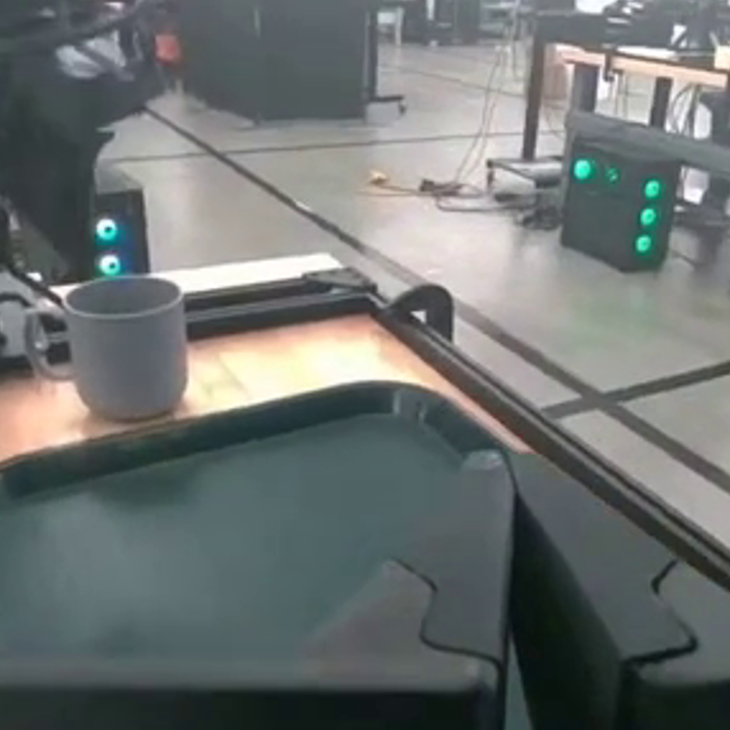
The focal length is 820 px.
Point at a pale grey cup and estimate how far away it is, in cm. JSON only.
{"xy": [146, 391], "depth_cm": 62.2}
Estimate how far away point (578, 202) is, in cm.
388.7
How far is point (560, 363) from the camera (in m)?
2.783
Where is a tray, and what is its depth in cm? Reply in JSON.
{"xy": [220, 537], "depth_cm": 49.9}
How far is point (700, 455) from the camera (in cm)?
230.0
